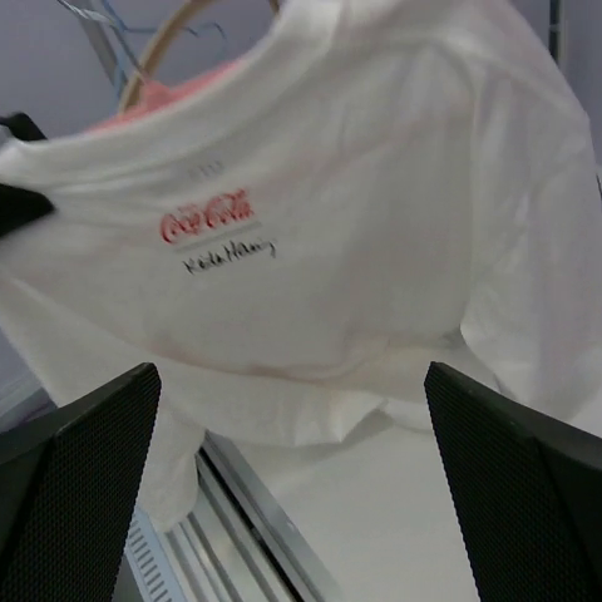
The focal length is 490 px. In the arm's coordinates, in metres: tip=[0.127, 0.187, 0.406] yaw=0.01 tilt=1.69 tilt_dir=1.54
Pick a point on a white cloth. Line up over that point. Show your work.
White cloth: pixel (285, 238)
Spot straight below the gripper: below the picture
Offset right in the picture ~ -0.027 m
Offset up in the picture ~ 0.174 m
Picture right, in the arm's axes = (cos(yaw), sin(yaw)) = (cos(0.01), sin(0.01)) = (1.000, 0.010)
Picture up, in the arm's axes = (-sin(yaw), cos(yaw)) = (-0.010, 1.000)
Move = offset right * picture right + offset up * picture up = -0.027 * (1.000, 0.010) + 0.174 * (-0.010, 1.000) = (-0.029, 0.174) m
Goal = tip + move = (0.127, 0.187) + (-0.029, 0.174) = (0.098, 0.361) m
Distance to move = sqrt((-0.029)**2 + 0.174**2) = 0.176 m
Lined up to begin with (within 0.02 m)? 0.176 >= 0.02, so no
